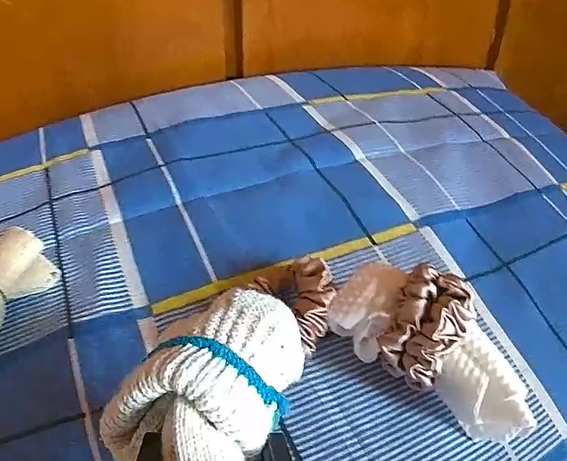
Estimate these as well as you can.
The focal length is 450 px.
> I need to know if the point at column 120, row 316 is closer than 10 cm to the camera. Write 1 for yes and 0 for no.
0
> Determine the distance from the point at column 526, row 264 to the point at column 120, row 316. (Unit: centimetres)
about 25.1 cm
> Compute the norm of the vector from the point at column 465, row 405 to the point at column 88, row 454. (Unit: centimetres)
about 16.4 cm
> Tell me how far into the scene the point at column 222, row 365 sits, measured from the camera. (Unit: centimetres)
about 10.8 cm
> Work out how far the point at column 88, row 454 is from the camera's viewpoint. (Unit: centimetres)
about 16.0 cm
